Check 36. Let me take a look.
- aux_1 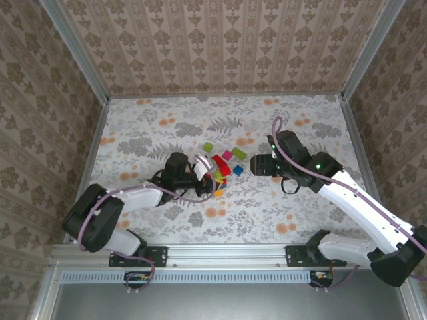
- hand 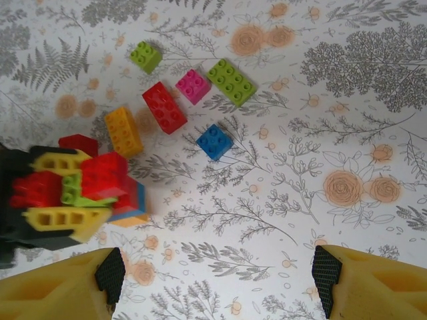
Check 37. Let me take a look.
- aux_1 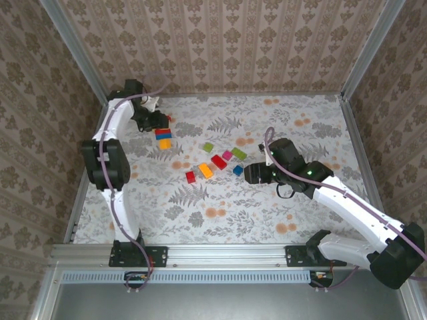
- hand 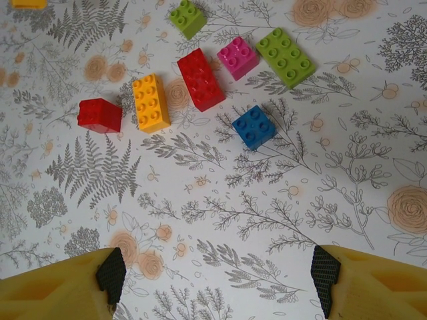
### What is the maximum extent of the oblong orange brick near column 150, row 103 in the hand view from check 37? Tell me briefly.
6.7 centimetres or so.

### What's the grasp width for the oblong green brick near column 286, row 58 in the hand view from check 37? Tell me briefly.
3.2 centimetres or so.

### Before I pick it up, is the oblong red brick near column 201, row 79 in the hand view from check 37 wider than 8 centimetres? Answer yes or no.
No

